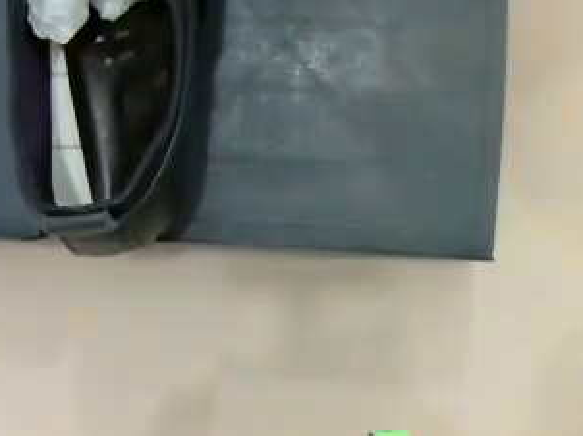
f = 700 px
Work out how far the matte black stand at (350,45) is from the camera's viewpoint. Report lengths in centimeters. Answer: 32.2 centimetres
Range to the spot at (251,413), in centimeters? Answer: 37.2 centimetres
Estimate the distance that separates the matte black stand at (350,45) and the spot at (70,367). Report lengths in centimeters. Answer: 23.1 centimetres
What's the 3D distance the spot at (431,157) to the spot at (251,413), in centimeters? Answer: 16.8 centimetres
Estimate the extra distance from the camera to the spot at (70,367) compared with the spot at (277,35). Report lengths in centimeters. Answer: 5.4 centimetres
